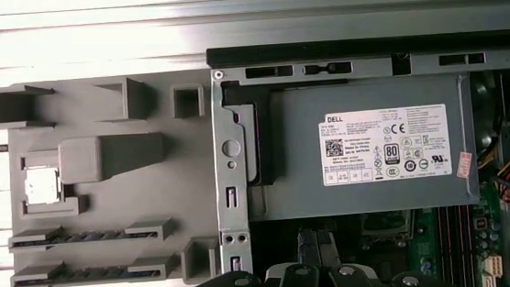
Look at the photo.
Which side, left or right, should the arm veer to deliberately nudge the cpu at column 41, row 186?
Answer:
Left.
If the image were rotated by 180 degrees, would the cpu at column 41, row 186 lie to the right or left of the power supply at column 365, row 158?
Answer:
Right.
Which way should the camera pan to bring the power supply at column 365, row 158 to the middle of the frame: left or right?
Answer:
Right.
